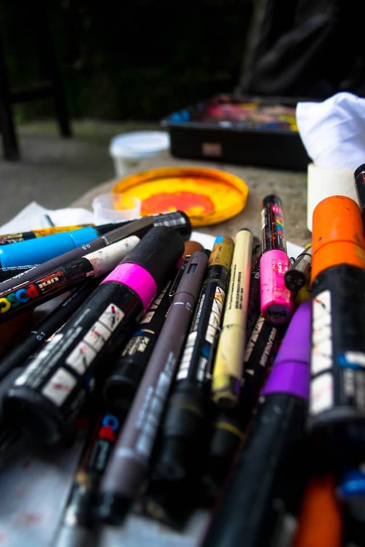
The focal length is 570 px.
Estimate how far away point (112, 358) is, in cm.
26.3
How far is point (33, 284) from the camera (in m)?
0.290
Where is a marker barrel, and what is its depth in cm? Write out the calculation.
Position in the image: (149, 402)
Opposite edges: (110, 523), (199, 252)
Size in pixels = sqrt((199 - 110)^2 + (523 - 252)^2) = 285 px
Physical size: about 11.5 cm
Distance = focal length * physical size / size in pixels = 570 * 11.5 / 285 = 23.0 cm
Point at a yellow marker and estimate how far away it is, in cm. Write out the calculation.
Position in the image: (234, 326)
Opposite edges: (223, 406), (244, 228)
Size in pixels = sqrt((244 - 223)^2 + (406 - 228)^2) = 179 px
Physical size: about 8.2 cm
Distance = focal length * physical size / size in pixels = 570 * 8.2 / 179 = 26.1 cm
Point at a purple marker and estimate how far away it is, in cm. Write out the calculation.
Position in the image: (90, 341)
Opposite edges: (24, 428), (173, 229)
Size in pixels = sqrt((173 - 24)^2 + (428 - 229)^2) = 249 px
Physical size: about 10.9 cm
Distance = focal length * physical size / size in pixels = 570 * 10.9 / 249 = 25.0 cm
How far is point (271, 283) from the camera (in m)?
0.291
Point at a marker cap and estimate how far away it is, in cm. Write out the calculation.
Position in the image: (293, 357)
Opposite edges: (285, 392), (307, 301)
Size in pixels = sqrt((307 - 285)^2 + (392 - 301)^2) = 94 px
Physical size: about 4.1 cm
Distance = focal length * physical size / size in pixels = 570 * 4.1 / 94 = 24.9 cm
